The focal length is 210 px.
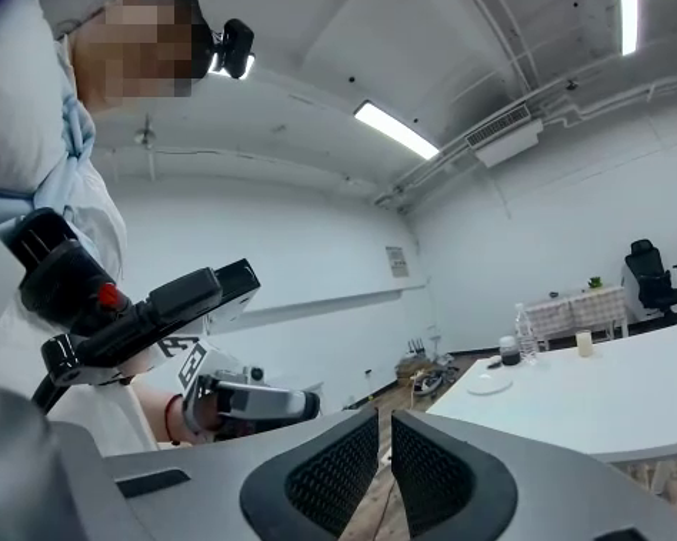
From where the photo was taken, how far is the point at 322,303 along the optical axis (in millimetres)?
2679

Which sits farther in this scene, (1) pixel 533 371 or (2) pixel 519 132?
(2) pixel 519 132

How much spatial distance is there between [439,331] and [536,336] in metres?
2.162

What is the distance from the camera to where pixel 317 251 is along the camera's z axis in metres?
2.797

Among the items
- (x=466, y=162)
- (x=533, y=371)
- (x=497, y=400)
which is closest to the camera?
(x=497, y=400)

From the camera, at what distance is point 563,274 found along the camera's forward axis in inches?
75.63

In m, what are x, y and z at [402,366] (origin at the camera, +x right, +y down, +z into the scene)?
(0.909, 1.404, 2.858)

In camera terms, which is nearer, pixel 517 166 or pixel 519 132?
pixel 519 132

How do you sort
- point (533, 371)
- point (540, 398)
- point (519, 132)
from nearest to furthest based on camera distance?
point (540, 398)
point (533, 371)
point (519, 132)

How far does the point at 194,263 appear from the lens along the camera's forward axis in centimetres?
201.5

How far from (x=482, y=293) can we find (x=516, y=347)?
9.221 feet

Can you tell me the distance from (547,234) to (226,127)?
13.323ft

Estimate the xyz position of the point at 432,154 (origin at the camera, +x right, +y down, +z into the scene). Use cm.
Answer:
(107.0, -144.7, 235.9)

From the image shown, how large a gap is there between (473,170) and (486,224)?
96.2 centimetres

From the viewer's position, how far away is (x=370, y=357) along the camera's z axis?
2.749 metres

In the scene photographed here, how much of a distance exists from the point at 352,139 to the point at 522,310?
2730 millimetres

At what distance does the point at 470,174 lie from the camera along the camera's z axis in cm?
305.8

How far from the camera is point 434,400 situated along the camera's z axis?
6.304 feet

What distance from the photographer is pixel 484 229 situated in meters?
2.888

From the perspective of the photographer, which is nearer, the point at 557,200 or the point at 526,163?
the point at 557,200

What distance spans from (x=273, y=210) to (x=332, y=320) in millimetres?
1530

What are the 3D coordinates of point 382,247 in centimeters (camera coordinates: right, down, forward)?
(69.6, -38.1, 347.1)

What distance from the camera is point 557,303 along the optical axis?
132.8cm
